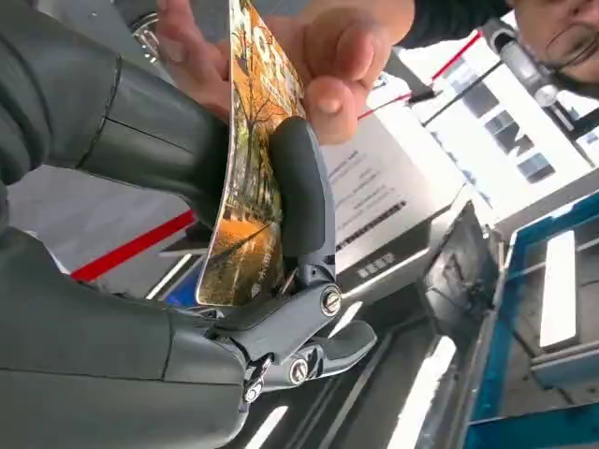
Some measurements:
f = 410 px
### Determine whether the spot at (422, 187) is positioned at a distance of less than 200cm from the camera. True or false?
False

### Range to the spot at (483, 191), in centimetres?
587.1cm

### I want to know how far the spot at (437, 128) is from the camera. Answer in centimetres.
593.3cm

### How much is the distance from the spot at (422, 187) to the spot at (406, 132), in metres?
0.833m

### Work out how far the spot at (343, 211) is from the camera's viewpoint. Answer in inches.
249.6in

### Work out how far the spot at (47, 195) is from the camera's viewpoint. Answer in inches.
97.2in

